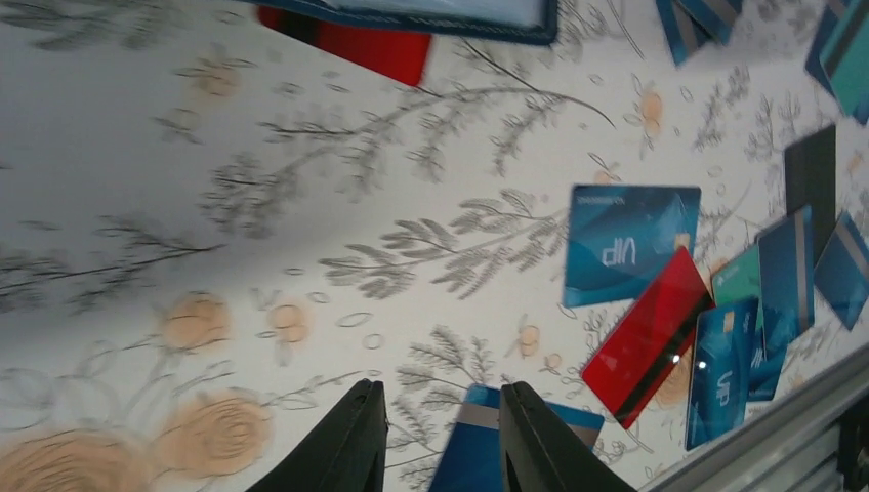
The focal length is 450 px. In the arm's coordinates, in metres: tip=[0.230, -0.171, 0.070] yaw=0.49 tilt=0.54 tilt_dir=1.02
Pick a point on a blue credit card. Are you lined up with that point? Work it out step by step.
Blue credit card: pixel (726, 323)
Spot straight below the gripper: (358, 318)
Gap right in the picture ≈ 0.211 m
Gap up in the picture ≈ -0.039 m
Picture right, in the arm's axes = (cos(yaw), sin(yaw)) = (cos(0.49), sin(0.49)) = (0.882, 0.471)
Picture up, in the arm's axes = (-sin(yaw), cos(yaw)) = (-0.471, 0.882)
Move = gap right * picture right + gap up * picture up = 0.211 * (0.882, 0.471) + (-0.039) * (-0.471, 0.882) = (0.204, 0.065) m
New position = tip + move = (0.230, -0.171) + (0.204, 0.065) = (0.434, -0.106) m
Distance to move = sqrt(0.204^2 + 0.065^2) = 0.214 m
Lined up (within 0.02 m)? 0.214 >= 0.02, so no
